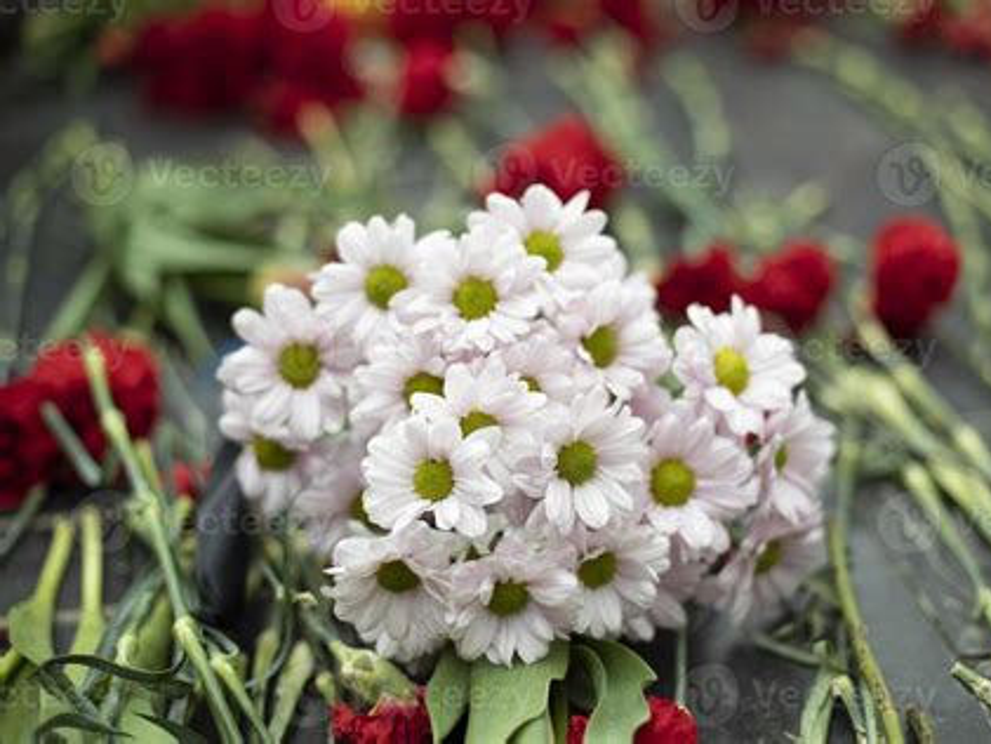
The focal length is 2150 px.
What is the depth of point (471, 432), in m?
0.768
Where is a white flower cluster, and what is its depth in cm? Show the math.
Location: (521, 436)
Opposite edges: (220, 370), (817, 507)
Span in the image = √((817 - 220)² + (507 - 370)²) = 613 px
Actual span ≈ 22.7 cm
Distance = focal length × actual span / span in the image = 2150 × 22.7 / 613 = 79.6 cm
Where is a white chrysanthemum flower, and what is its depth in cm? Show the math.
Location: (288, 368)
Opposite edges: (267, 290), (311, 441)
Span in the image = √((311 - 267)² + (441 - 290)²) = 157 px
Actual span ≈ 6.0 cm
Distance = focal length × actual span / span in the image = 2150 × 6.0 / 157 = 82.2 cm
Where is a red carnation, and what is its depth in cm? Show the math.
Location: (121, 384)
Opposite edges: (31, 370), (158, 401)
Span in the image = √((158 - 31)² + (401 - 370)²) = 131 px
Actual span ≈ 5.6 cm
Distance = focal length × actual span / span in the image = 2150 × 5.6 / 131 = 91.9 cm
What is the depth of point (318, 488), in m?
0.823
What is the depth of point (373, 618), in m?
0.781
